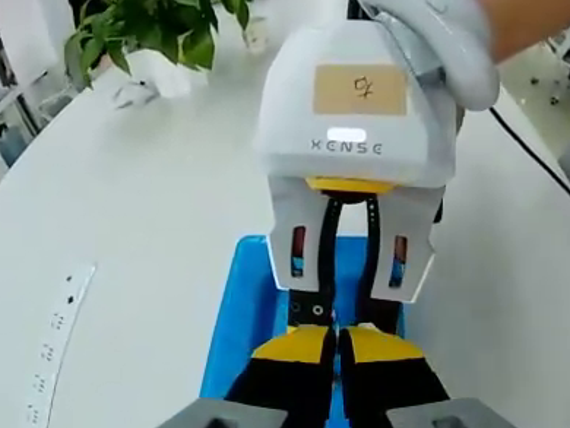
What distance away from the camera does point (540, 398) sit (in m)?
0.142

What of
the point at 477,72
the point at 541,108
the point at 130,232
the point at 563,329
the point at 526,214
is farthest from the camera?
the point at 541,108

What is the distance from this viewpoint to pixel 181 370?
0.746ft

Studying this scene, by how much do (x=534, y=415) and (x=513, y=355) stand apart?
2.22 inches

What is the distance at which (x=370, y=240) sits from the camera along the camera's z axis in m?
0.154

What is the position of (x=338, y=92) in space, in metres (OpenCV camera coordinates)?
(0.014, -0.033, 0.079)

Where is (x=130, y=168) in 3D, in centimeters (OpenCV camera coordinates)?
(-24.3, -6.5, 43.8)

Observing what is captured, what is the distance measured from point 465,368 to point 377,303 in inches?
4.47

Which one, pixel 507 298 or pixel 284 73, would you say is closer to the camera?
pixel 284 73

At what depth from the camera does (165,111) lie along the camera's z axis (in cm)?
54.4

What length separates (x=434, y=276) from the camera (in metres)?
0.238

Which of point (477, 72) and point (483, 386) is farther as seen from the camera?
point (483, 386)

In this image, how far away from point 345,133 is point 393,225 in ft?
0.254

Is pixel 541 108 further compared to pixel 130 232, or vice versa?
pixel 541 108

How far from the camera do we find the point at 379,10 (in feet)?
0.275

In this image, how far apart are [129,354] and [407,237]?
0.852 feet

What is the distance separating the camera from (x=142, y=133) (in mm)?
506

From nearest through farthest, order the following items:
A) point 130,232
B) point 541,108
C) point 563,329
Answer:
point 563,329 → point 130,232 → point 541,108

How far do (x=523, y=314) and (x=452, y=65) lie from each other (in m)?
0.228

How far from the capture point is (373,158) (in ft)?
0.256

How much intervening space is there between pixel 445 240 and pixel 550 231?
0.402ft

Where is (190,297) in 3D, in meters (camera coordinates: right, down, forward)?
(-0.090, 0.078, 0.275)

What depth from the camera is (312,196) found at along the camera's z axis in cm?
15.1
